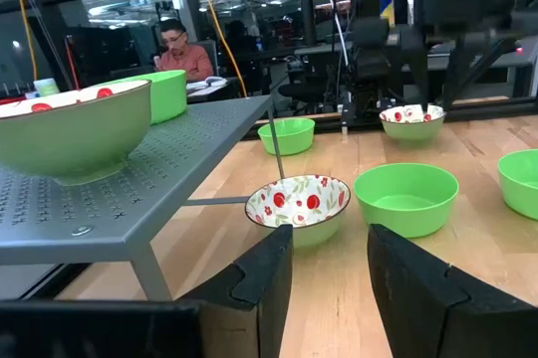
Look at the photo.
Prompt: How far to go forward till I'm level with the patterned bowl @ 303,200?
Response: 11.7 in

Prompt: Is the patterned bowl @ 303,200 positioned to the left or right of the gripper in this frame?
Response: left

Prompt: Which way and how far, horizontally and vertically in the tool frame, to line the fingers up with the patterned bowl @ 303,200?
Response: 0.4 in to the left and 4.4 in down

